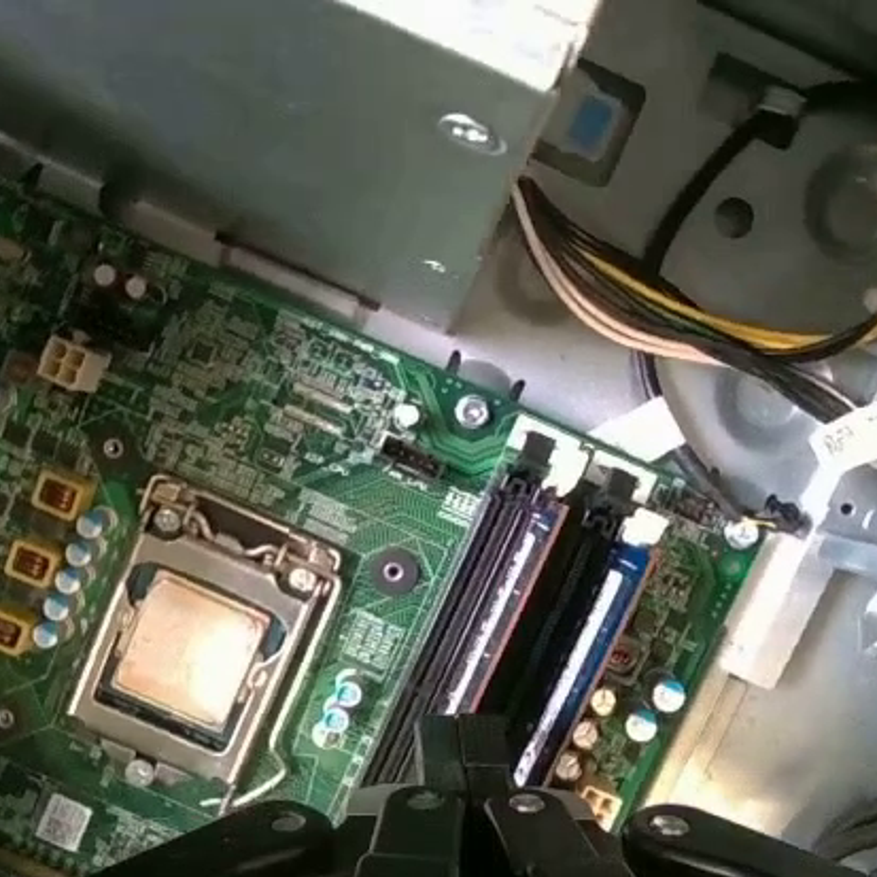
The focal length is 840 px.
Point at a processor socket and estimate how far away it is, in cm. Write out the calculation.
Position in the image: (224, 599)
Edges: (154, 761), (255, 513)
Apparent span = √((255 - 154)² + (761 - 513)²) = 268 px
Real span ≈ 6.7 cm
Depth = focal length · real span / apparent span = 840 · 6.7 / 268 = 21.0 cm
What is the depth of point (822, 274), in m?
0.209
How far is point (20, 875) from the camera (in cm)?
20.7
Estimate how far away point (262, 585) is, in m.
0.203
